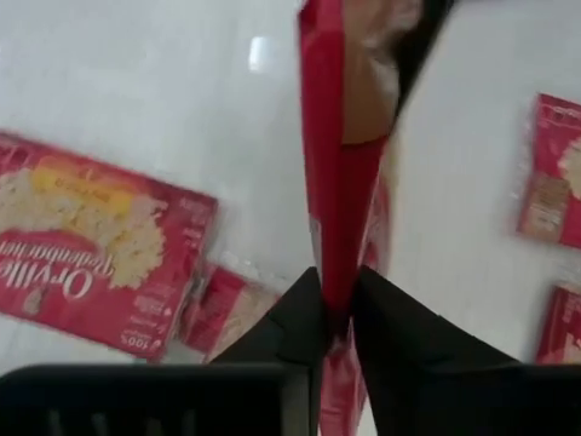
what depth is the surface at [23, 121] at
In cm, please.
That's 26.1 centimeters.
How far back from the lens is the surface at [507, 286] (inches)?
10.4 inches.
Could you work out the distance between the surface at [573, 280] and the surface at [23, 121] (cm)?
roughly 38.8 centimeters
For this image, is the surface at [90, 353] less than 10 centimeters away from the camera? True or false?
false
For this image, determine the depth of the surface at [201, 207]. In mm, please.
Around 244 millimeters.
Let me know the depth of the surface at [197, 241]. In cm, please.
That's 24.0 centimeters.
